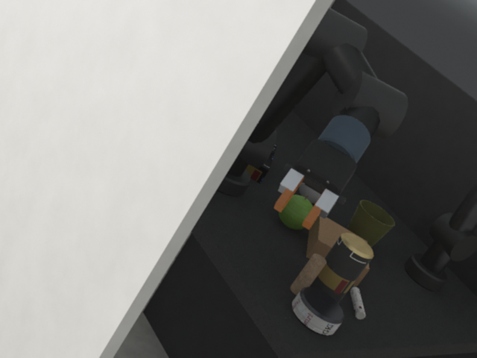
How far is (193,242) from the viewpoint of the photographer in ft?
8.034

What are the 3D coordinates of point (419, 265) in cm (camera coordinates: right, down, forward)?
(39.0, 18.8, 156.9)

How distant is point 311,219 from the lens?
42.49 inches

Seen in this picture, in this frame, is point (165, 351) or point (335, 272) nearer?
point (335, 272)

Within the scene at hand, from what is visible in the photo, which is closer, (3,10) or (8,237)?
(8,237)

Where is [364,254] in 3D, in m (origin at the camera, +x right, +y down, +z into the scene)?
(0.213, 0.128, 1.225)

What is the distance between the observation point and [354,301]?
131.9 cm

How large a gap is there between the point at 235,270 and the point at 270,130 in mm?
306

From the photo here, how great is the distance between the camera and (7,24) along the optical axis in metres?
1.115

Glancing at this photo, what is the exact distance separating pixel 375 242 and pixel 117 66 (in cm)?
85.0

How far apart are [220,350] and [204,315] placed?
0.132 metres

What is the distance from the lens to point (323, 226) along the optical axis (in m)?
1.444

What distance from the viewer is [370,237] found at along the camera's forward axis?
1.540 metres

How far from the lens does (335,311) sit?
1.196 meters

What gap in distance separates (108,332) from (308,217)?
1.241 feet

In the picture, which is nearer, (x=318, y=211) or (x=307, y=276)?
(x=318, y=211)

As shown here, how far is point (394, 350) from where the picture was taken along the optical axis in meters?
1.283

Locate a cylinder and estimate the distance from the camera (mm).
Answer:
(308, 273), 1231 mm

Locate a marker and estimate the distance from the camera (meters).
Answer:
(357, 303), 1.310 meters
